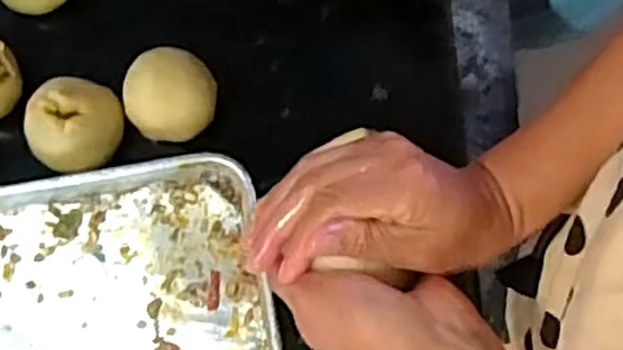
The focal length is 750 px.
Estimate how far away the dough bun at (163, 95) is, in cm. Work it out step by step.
Edges: (169, 46), (169, 144)
Physical size ~ 7.7 cm
Size in the image = 144 - 46 = 98 px
Depth = focal length * physical size / size in the image = 750 * 7.7 / 98 = 58.9 cm
